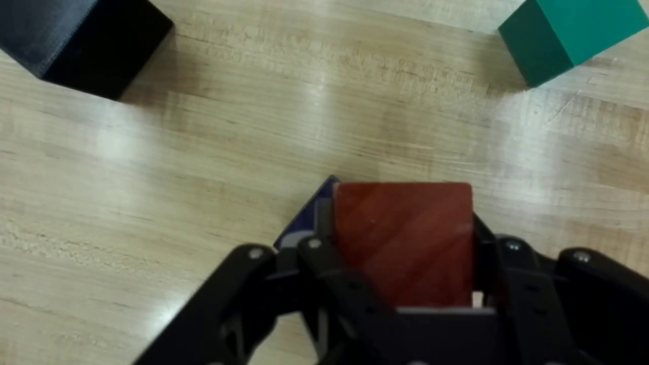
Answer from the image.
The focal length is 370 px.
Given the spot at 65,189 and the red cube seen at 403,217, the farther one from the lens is the spot at 65,189.
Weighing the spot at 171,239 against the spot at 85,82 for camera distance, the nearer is the spot at 85,82.
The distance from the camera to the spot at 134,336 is 26.4 centimetres.
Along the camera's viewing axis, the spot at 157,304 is 26.2 centimetres out.
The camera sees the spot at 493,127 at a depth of 24.5 centimetres.
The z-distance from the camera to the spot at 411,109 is 24.7 centimetres.
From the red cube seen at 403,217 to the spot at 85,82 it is 19.7 centimetres.
